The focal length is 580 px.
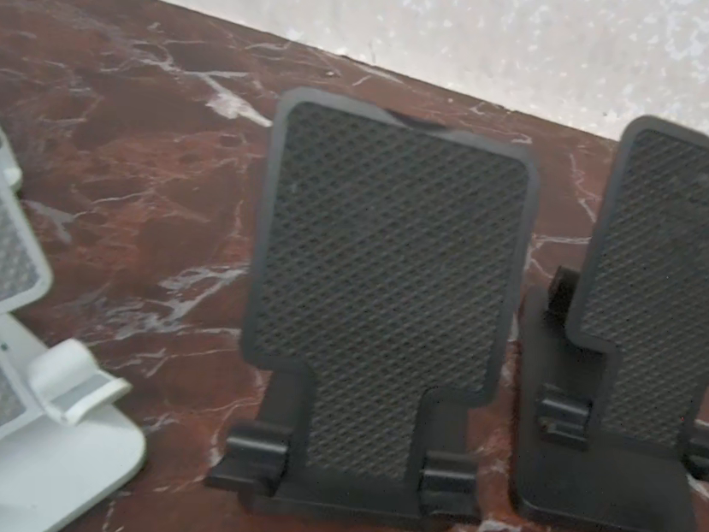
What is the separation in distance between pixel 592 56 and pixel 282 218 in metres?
0.365

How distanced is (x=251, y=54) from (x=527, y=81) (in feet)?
0.651

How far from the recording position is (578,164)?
14.95 inches

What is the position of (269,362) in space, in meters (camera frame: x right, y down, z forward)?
(-0.020, 0.024, 0.163)

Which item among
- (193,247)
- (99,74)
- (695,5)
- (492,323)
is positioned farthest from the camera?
(695,5)

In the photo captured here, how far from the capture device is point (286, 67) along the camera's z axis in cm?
41.0

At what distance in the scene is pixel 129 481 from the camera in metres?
0.193

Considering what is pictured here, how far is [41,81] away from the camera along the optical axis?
0.353 m

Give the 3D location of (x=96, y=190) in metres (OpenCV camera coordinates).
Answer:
(-0.103, -0.027, 0.293)

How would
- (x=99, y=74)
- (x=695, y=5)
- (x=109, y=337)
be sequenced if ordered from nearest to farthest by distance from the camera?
(x=109, y=337) → (x=99, y=74) → (x=695, y=5)

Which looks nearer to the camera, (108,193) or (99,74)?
(108,193)

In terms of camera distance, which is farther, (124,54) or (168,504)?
(124,54)

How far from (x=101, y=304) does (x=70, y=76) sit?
6.38 inches

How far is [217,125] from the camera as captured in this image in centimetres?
34.8

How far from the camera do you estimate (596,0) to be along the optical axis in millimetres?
411

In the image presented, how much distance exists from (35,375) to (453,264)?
0.370 ft

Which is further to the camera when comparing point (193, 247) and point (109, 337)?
point (193, 247)

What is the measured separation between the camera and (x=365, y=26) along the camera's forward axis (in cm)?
46.1

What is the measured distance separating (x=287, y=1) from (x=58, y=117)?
198mm

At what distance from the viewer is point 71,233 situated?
0.272 metres

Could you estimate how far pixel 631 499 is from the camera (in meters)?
0.187

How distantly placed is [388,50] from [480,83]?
7.2 cm

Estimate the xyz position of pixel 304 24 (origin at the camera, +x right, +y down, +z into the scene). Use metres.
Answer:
(-0.029, -0.162, 0.473)
